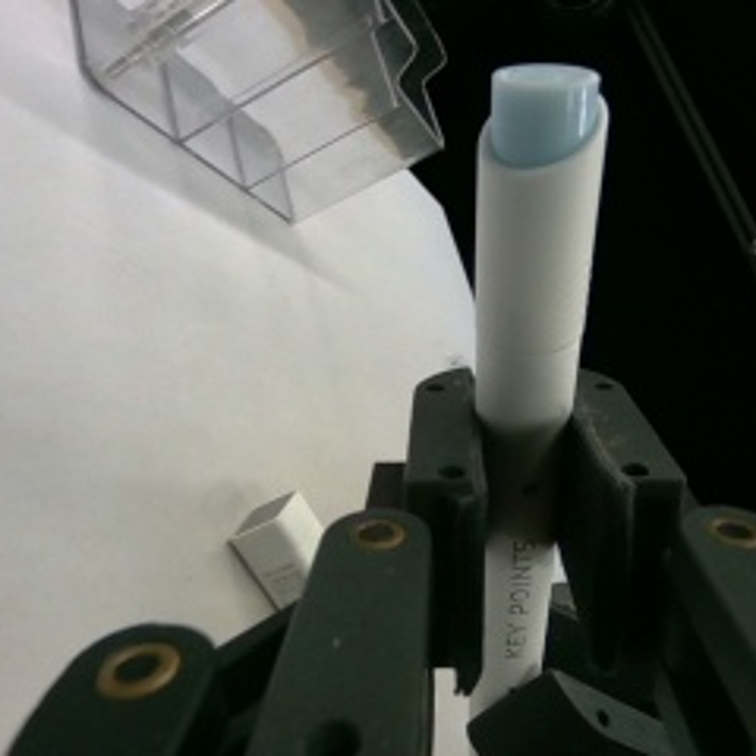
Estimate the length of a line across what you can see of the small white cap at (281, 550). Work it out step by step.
Real size ≈ 2.5 cm
Endpoints: (252, 573), (320, 522)
Size in the image = √((320 - 252)² + (573 - 522)²) = 85 px
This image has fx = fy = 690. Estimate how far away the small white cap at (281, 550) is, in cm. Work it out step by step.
Distance from the camera = focal length × real size / size in the image = 690 × 2.5 / 85 = 20.3 cm
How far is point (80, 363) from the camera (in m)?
0.181
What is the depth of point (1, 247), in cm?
17.1
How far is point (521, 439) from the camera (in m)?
0.093
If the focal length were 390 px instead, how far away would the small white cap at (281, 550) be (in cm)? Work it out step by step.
Distance from the camera = focal length × real size / size in the image = 390 × 2.5 / 85 = 11.5 cm
